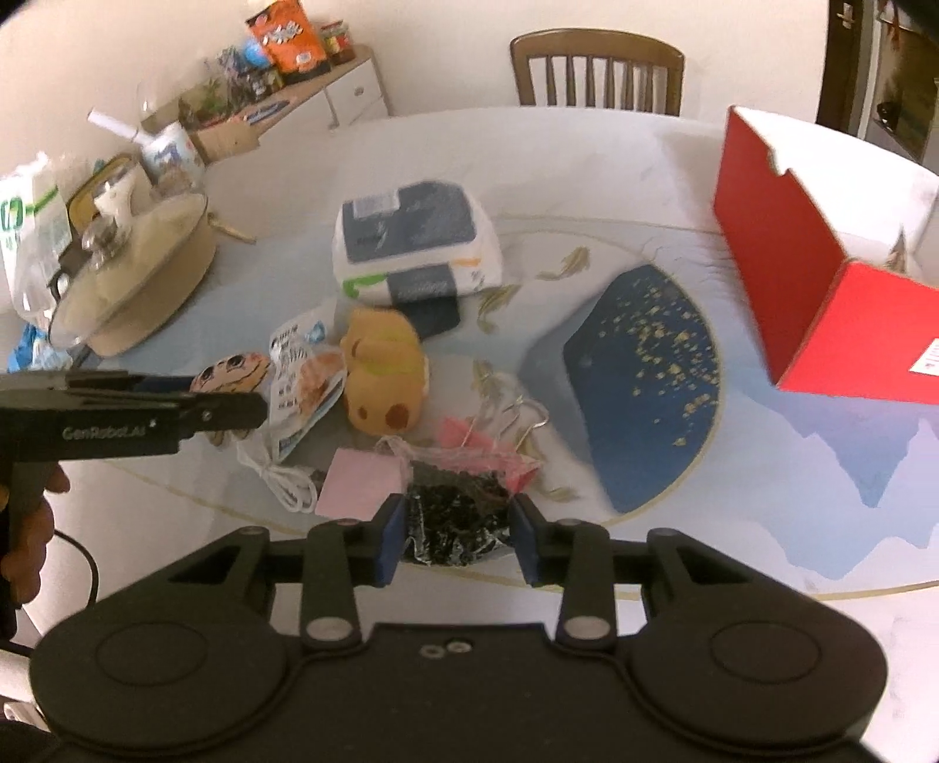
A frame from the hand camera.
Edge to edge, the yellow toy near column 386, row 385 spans 4.4 cm.
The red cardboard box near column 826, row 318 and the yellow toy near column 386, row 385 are 23.8 cm apart.
